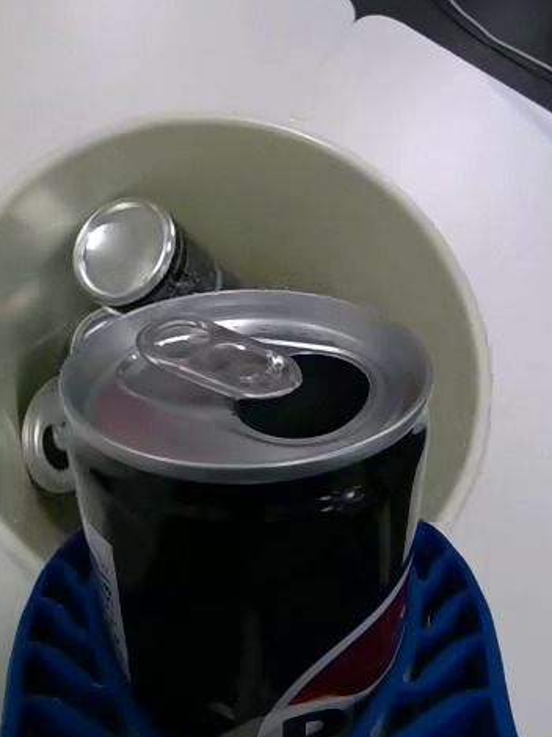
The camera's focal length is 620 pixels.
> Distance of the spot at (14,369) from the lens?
276mm
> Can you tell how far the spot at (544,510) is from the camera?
476mm
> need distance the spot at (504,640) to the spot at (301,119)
458mm
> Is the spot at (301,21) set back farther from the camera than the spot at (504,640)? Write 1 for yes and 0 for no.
1
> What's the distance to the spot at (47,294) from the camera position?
281mm
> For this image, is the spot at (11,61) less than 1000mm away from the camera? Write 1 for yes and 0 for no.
1
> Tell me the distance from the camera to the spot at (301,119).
563mm
